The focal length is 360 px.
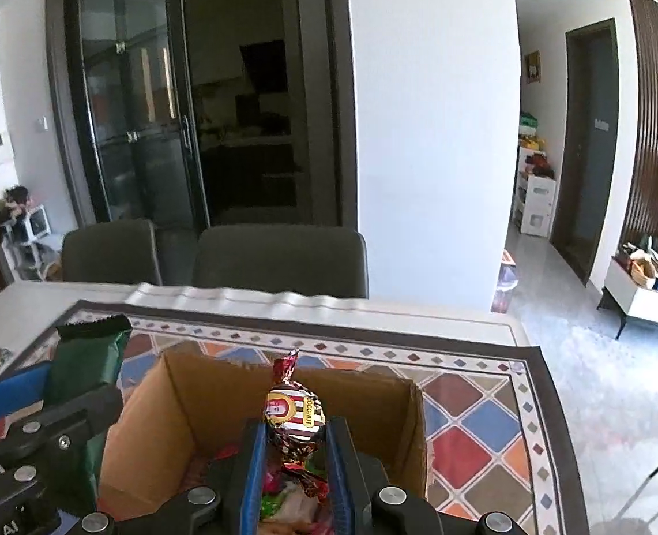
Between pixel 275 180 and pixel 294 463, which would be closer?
pixel 294 463

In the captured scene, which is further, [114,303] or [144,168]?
[144,168]

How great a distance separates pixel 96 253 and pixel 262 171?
2.596 m

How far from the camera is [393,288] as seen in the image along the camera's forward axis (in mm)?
1472

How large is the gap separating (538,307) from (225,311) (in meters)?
2.025

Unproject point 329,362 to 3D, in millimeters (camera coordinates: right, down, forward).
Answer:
(1, 137, 504)

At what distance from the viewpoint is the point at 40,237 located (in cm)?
160.9

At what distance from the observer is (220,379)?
29.2cm

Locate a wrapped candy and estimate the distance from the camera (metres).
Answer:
(293, 417), 0.111 metres

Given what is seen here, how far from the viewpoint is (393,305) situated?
25.36 inches

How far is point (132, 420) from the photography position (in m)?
0.236

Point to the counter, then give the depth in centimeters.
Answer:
(481, 426), 38.4 centimeters

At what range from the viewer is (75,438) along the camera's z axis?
0.284ft

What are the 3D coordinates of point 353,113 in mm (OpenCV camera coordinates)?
(95, -556, 1194)

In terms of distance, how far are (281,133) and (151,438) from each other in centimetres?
336.6

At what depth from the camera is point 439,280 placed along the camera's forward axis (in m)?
1.421

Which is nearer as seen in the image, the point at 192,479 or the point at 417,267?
the point at 192,479

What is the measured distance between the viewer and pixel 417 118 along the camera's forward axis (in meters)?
1.164

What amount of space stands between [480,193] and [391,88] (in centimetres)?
49.4
